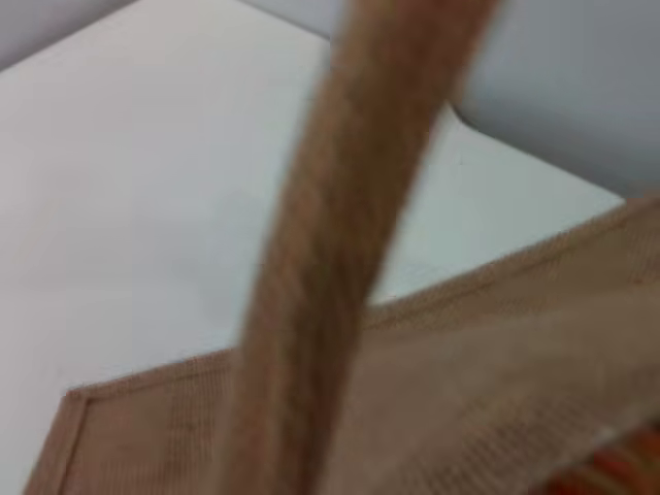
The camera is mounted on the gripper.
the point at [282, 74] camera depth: 47 cm.
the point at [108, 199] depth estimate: 41 cm.
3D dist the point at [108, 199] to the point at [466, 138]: 25 cm.
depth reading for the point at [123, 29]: 55 cm.
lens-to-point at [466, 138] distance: 44 cm.
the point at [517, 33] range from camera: 41 cm.
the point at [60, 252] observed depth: 38 cm.
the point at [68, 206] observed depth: 41 cm.
